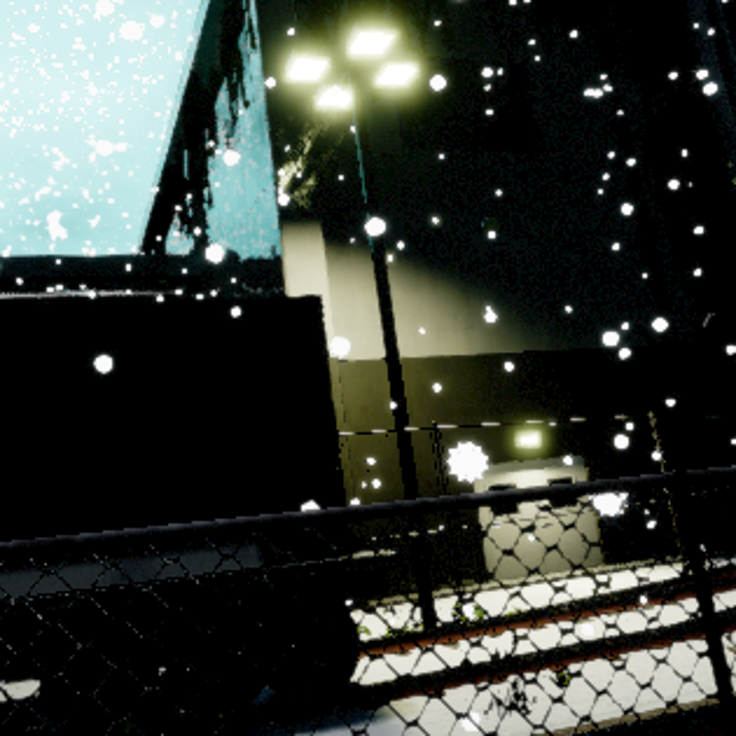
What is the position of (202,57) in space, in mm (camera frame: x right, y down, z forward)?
(-4888, -9145, 20932)

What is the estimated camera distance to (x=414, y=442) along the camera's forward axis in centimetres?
1680

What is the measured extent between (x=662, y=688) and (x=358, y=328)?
33.8ft

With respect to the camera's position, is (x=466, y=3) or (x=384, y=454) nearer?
(x=384, y=454)

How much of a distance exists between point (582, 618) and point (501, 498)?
984 centimetres

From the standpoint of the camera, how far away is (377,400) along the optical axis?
16650 millimetres

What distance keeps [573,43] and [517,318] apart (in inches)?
333

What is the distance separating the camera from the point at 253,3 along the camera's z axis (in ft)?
56.0

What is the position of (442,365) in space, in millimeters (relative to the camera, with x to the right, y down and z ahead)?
(1610, -119, 17445)

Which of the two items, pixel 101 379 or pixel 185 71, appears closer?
pixel 101 379

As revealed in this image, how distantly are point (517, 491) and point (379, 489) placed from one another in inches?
562

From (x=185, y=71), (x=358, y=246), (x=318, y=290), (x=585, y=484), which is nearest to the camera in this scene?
(x=585, y=484)

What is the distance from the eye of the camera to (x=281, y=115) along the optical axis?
653 inches

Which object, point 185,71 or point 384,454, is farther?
point 185,71

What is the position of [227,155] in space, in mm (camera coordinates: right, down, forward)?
(-1218, -1842, 6220)

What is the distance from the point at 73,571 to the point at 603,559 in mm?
14283

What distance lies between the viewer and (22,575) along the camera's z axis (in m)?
6.21

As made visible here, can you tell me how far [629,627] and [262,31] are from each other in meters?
14.1

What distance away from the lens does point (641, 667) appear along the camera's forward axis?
27.4 ft

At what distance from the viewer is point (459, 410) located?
17378 millimetres

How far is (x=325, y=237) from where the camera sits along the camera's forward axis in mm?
16967

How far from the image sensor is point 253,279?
20.2 metres

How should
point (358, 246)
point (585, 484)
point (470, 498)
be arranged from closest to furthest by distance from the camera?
point (470, 498) < point (585, 484) < point (358, 246)
